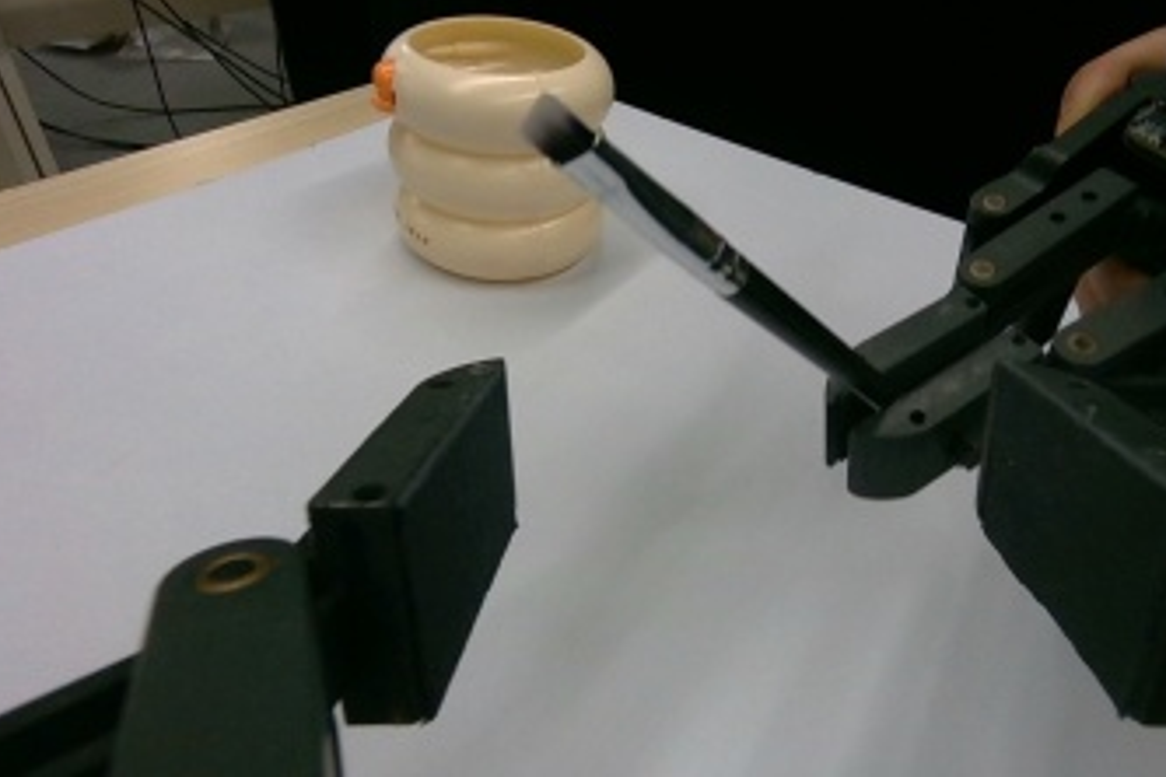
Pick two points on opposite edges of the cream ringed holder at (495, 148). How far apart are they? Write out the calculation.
Physical size ≈ 12.9 cm
Edges: (493, 19), (493, 281)
Size in the image = 281 - 19 = 262 px
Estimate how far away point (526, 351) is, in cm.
33.5
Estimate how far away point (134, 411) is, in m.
0.277
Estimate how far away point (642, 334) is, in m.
0.355
